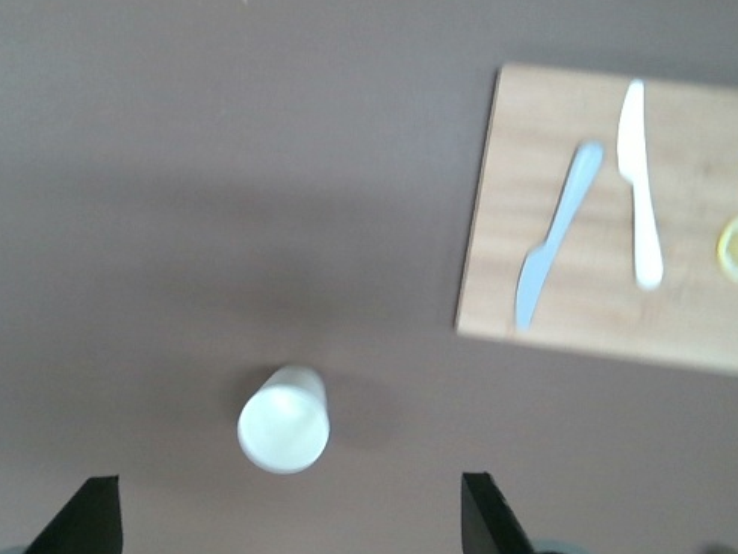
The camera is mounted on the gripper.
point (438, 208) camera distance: 0.532 meters
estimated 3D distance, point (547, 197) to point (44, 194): 0.467 meters
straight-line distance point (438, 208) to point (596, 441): 0.276 meters
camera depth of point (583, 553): 0.599 meters
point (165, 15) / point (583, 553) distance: 0.656 meters
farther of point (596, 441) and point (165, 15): point (596, 441)
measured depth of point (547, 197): 0.518 meters
